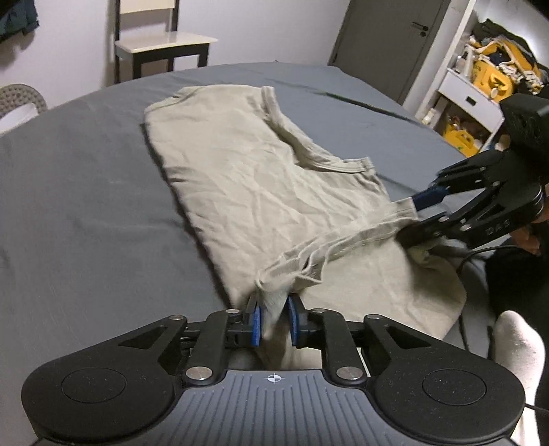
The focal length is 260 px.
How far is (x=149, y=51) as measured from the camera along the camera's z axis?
73.5cm

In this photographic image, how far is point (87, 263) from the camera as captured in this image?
154 millimetres

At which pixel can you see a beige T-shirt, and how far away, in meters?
(260,171), 0.240 meters

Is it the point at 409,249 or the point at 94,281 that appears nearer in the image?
the point at 94,281

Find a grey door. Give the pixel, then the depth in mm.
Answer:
(387, 34), 1712 mm

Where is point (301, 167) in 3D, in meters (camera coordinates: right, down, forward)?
(0.029, -0.076, 0.264)

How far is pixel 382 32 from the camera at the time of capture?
5.685 ft

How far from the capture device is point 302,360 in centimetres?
14.4

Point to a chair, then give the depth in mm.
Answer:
(164,45), 771 mm

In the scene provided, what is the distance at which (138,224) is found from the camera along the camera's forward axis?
185mm

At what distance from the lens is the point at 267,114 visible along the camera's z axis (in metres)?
0.29

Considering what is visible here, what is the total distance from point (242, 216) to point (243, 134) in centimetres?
12.0

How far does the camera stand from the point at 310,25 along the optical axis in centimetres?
171.7

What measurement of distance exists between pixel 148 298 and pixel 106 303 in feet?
0.10

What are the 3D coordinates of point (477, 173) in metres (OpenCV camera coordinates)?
(0.193, -0.062, 0.180)

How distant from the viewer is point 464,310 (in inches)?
8.28

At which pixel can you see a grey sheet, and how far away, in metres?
(85, 205), 0.182 metres

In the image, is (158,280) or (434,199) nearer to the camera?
(158,280)

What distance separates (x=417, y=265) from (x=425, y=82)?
99.08 inches

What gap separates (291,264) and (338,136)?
0.894 feet
